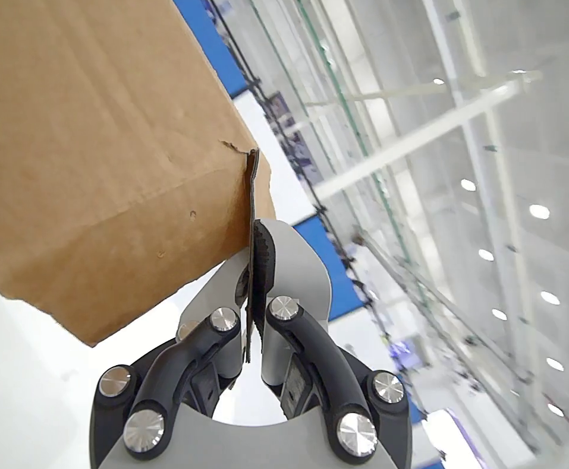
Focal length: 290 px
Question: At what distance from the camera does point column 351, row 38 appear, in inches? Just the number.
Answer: 183.4

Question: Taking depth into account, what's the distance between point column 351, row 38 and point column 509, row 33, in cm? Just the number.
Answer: 241.6

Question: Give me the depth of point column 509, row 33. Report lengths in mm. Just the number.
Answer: 2953

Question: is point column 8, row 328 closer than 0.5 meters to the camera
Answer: yep

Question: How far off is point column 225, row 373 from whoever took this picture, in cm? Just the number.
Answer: 8.8

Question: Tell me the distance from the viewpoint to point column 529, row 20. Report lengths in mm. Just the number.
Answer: 2688

